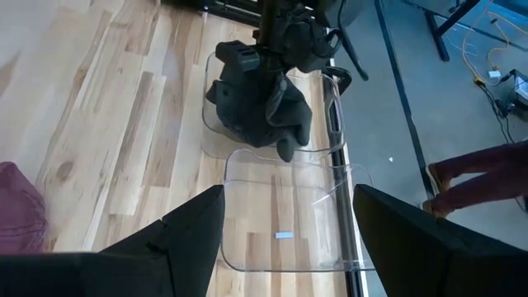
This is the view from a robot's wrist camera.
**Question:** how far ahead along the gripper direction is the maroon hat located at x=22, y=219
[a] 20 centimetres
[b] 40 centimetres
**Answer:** a

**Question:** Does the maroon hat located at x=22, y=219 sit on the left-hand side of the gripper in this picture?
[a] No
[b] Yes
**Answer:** b

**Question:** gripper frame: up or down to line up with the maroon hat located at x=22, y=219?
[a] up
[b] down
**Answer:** b

